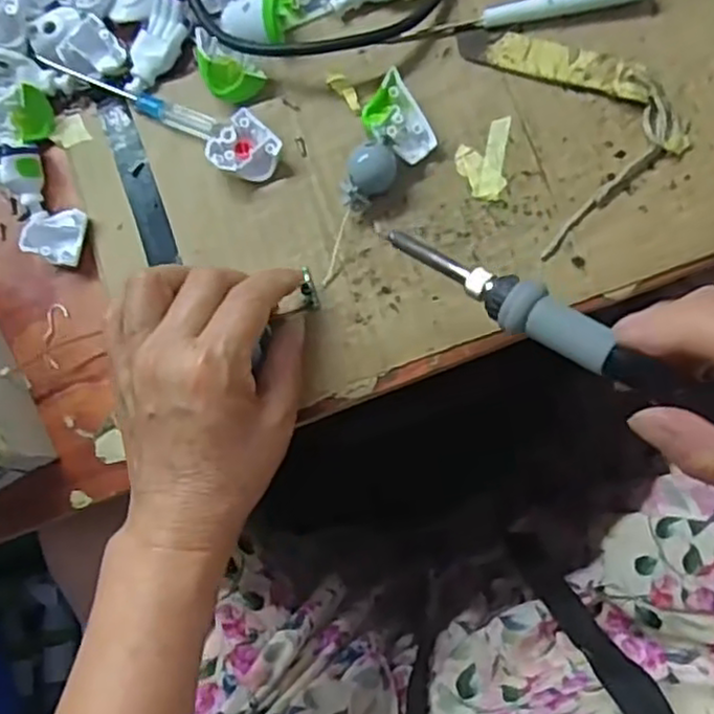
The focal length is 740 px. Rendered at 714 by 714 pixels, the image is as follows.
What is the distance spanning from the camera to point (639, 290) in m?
0.35

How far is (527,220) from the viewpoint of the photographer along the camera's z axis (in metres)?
0.36

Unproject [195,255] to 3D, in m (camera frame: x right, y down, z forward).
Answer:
(-0.085, -0.053, 0.385)

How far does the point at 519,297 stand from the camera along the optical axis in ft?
0.95

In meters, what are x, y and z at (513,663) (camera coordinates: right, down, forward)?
(0.089, 0.174, 0.417)

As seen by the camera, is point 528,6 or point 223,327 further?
point 528,6

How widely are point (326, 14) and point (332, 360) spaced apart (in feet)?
0.60

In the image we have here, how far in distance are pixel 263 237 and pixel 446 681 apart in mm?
264

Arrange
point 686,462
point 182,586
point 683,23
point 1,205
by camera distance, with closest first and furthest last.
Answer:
point 686,462, point 182,586, point 683,23, point 1,205

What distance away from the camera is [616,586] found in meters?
0.44

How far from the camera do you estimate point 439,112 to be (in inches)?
14.72

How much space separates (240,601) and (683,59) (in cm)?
37.9

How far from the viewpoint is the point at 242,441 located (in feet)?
1.03

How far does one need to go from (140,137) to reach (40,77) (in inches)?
2.56

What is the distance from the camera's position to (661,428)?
25.5 centimetres

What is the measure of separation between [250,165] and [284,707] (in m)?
0.29

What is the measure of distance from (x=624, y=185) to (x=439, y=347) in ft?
0.39

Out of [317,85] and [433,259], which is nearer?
[433,259]

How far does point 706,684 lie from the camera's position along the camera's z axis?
350 millimetres

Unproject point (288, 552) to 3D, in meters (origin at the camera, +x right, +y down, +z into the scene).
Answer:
(-0.052, 0.148, 0.557)

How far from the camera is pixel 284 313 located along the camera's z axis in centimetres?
36.9

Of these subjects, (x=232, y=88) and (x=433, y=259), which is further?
(x=232, y=88)

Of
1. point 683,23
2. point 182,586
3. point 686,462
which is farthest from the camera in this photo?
point 683,23
